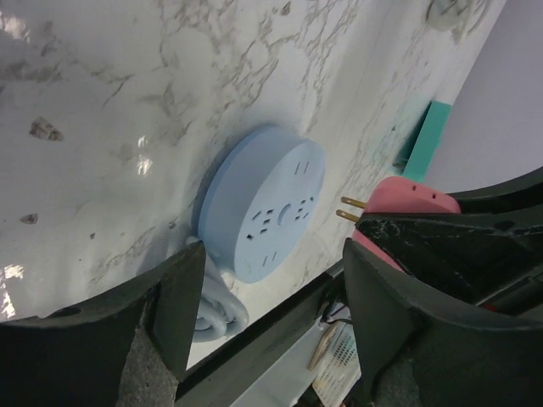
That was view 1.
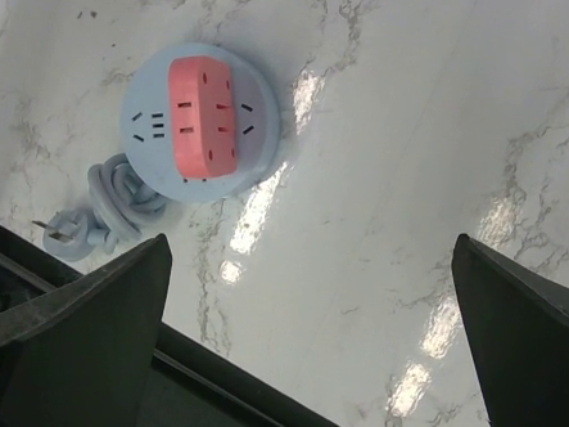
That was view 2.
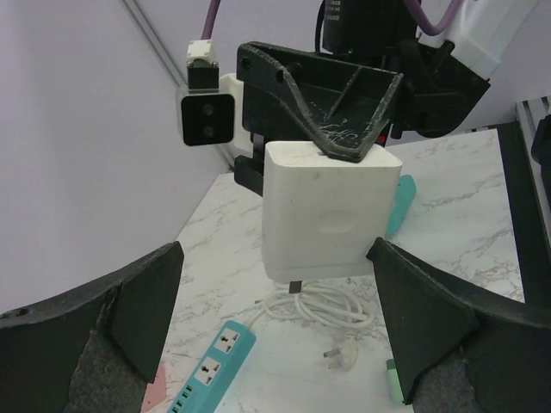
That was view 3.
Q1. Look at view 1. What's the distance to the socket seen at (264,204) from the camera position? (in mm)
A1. 186

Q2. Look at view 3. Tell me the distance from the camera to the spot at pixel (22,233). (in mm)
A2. 565

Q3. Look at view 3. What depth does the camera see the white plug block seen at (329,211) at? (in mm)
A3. 138

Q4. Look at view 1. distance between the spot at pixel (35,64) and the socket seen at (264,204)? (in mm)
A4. 117

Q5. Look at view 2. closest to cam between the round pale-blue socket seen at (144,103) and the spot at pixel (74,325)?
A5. spot at pixel (74,325)

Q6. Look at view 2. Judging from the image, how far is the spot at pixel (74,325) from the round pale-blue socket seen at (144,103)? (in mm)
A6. 249

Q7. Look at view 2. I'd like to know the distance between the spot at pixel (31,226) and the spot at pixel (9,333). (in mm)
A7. 354

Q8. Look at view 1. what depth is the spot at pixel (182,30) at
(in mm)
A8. 131

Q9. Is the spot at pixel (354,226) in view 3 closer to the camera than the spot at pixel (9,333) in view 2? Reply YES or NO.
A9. NO

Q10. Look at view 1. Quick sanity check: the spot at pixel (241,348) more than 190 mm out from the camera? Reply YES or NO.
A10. YES

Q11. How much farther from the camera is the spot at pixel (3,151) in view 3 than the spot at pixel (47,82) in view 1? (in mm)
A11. 445

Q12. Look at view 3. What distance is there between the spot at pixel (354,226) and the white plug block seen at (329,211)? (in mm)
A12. 14

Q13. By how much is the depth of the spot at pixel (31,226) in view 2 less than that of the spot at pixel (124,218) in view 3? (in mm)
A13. 325

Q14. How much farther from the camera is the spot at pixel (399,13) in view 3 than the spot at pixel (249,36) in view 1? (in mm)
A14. 95

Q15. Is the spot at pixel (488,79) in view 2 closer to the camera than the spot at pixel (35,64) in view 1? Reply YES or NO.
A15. NO

